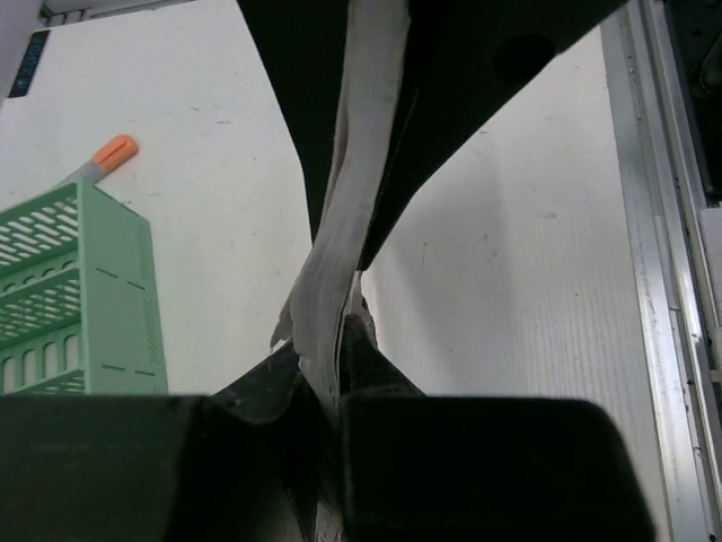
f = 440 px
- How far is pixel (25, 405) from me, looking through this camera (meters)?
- 0.034 meters.
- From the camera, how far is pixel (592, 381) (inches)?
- 12.2 inches.
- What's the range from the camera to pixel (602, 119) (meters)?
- 0.369 meters.
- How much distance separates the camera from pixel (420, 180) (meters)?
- 0.086 meters.
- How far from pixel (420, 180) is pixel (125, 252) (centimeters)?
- 37.3 centimeters.
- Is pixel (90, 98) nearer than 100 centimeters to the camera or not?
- Yes.
